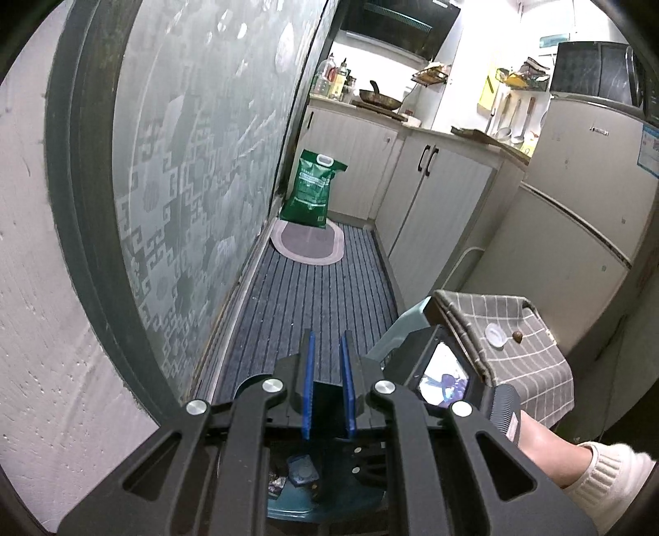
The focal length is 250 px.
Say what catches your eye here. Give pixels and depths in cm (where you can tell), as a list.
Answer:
- clear plastic lid (496, 334)
- fridge (577, 215)
- checked cloth (535, 363): 27.9 cm
- green bag (312, 190): 135.6 cm
- oval mat (307, 243): 127.9 cm
- frosted glass sliding door (197, 164)

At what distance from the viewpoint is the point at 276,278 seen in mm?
996

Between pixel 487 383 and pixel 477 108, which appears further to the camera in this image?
pixel 477 108

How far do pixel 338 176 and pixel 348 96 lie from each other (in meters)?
0.523

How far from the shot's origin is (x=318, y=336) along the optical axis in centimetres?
81.8

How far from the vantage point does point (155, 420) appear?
215 mm

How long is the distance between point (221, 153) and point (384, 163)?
1.234 meters

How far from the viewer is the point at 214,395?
20.59 inches

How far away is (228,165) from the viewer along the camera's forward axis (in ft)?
1.289

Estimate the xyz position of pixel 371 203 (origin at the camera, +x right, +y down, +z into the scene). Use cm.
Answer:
(28.1, -43.6, 152.8)

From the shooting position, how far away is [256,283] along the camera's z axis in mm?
939

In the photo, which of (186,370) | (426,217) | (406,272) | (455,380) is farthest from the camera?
(406,272)

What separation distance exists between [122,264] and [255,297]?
72.7 cm

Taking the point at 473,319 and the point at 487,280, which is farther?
the point at 487,280

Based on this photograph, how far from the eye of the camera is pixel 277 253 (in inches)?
44.93

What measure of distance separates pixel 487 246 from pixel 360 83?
1.530 m

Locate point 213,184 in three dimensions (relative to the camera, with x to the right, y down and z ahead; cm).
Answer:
(-17.8, -13.9, 35.3)

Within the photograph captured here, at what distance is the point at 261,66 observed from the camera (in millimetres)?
340
